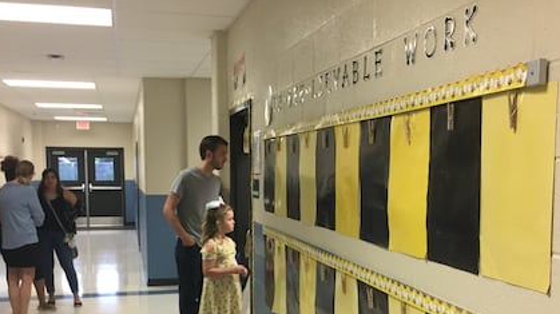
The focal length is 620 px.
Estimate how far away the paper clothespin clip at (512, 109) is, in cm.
128.2
